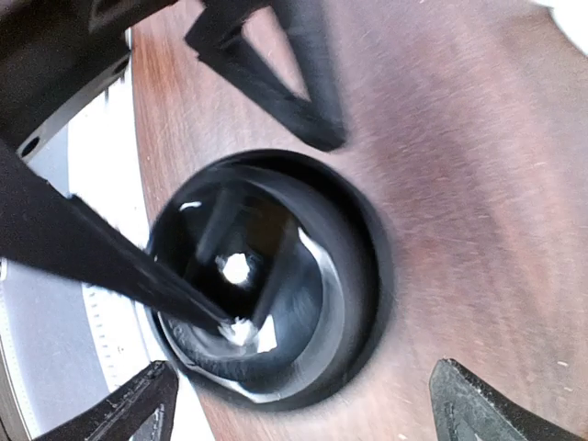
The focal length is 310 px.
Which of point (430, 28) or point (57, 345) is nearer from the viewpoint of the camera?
point (430, 28)

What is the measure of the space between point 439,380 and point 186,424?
240 mm

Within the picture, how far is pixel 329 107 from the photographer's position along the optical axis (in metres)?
0.101

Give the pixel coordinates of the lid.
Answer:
(276, 276)

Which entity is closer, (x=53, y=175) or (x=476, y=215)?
(x=476, y=215)

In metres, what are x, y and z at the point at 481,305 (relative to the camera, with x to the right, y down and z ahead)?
(0.112, 0.053, 0.163)

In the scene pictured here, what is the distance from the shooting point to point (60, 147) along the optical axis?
0.331 meters

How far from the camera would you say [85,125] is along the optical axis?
0.311 metres

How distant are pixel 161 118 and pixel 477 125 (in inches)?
10.37

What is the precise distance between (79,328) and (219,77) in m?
0.312

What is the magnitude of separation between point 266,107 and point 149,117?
0.210 metres

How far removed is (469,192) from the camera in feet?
0.566

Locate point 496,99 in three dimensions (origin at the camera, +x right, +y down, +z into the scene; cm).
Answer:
(13.2, -7.9, 16.9)

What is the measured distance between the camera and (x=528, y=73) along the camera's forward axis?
161 millimetres

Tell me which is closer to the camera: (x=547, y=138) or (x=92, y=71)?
(x=92, y=71)

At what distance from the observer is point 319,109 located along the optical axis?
0.103 meters

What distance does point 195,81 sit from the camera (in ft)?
0.834

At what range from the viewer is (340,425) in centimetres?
18.4
